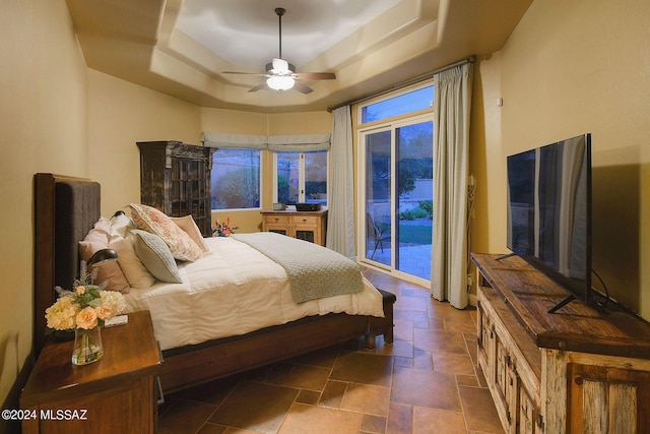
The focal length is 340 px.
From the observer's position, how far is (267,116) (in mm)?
5824

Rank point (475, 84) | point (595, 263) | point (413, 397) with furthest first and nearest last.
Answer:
point (475, 84), point (413, 397), point (595, 263)

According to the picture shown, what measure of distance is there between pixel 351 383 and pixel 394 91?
357cm

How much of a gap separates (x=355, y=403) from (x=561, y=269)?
1.31 m

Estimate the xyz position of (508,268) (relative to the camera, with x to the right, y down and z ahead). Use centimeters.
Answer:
(105, 30, 193)

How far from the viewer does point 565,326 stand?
1.13 metres

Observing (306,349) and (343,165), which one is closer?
(306,349)

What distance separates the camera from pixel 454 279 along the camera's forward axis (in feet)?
11.4

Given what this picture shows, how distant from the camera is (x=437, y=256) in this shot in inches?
146

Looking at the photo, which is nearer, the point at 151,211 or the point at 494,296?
the point at 494,296

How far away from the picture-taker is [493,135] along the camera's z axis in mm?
3221

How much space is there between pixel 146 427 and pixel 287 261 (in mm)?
1290

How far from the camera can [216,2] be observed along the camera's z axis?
3.30 metres

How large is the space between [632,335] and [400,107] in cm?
380

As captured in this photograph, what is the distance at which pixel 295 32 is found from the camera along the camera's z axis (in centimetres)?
393

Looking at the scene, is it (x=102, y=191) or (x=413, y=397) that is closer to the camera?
(x=413, y=397)

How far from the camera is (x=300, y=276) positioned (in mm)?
2238

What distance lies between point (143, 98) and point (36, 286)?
3.50 metres

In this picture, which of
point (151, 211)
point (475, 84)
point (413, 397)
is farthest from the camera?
point (475, 84)

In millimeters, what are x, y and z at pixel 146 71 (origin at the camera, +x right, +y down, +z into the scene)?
(-1989, -1621, 3762)

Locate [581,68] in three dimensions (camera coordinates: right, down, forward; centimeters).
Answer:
(135, -78, 178)

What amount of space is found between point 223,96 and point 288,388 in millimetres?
4343

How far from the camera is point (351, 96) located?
4.80m
